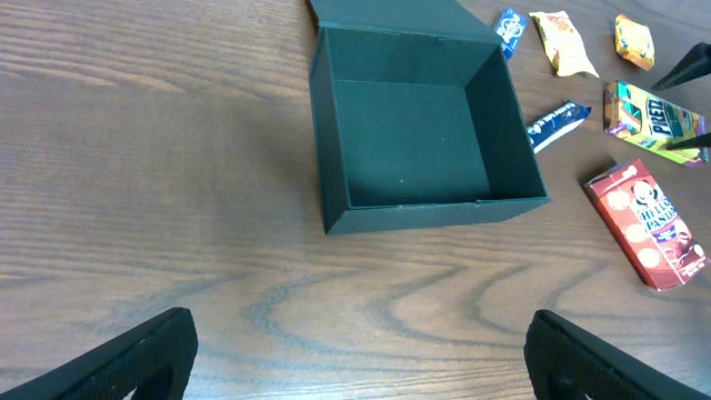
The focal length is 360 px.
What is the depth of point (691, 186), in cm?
51.2
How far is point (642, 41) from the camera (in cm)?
56.5
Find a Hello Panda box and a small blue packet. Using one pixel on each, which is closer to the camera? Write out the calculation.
Hello Panda box: pixel (648, 227), depth ≈ 40.9 cm
Small blue packet: pixel (512, 22), depth ≈ 49.1 cm
Depths: 40.9 < 49.1
Closer to the camera: Hello Panda box
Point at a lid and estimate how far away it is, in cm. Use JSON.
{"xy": [420, 17], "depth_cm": 39.0}
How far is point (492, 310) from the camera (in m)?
0.371
